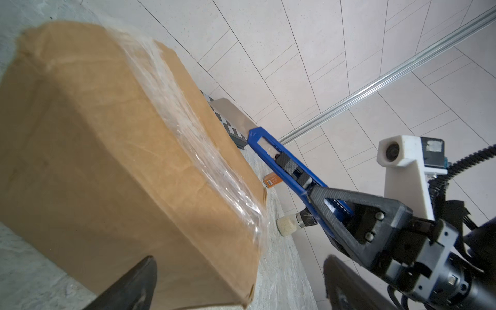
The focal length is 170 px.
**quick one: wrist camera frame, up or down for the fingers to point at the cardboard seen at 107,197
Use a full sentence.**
For the fingers to point right at the cardboard seen at 107,197, the wrist-cam view says move up.

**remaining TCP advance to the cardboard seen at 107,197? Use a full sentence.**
Along where the gripper points, the separation between its tips and the cardboard seen at 107,197 is 19 mm.

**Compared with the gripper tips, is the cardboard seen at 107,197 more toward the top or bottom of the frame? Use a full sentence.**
The cardboard seen at 107,197 is nearer the top of the frame than the gripper tips.

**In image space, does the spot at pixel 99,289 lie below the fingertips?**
Yes.

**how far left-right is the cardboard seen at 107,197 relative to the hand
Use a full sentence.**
The horizontal offset in the image from the tool tip to the cardboard seen at 107,197 is 74 mm to the left.

